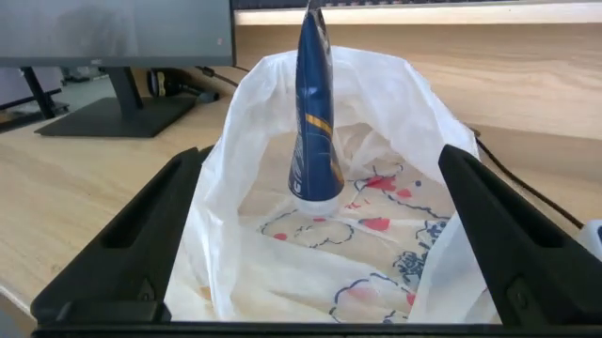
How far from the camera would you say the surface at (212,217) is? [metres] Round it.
0.23
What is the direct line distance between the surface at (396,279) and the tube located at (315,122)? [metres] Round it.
0.14
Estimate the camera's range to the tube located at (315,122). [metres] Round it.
0.25
